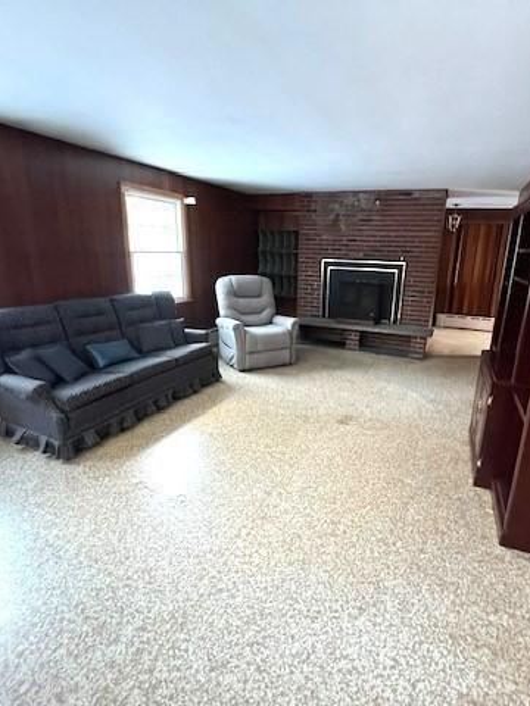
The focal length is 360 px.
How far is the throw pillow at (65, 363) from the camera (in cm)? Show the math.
Edge pixels: (45, 345), (79, 379)
Actual size ≈ 36.1 cm
Apparent size = sqrt((79 - 45)^2 + (379 - 345)^2) = 48 px
Depth = focal length * actual size / apparent size = 360 * 36.1 / 48 = 270.8 cm
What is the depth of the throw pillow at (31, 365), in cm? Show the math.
Edge pixels: (17, 351), (51, 385)
Actual size ≈ 33.8 cm
Apparent size = sqrt((51 - 17)^2 + (385 - 351)^2) = 48 px
Depth = focal length * actual size / apparent size = 360 * 33.8 / 48 = 253.5 cm
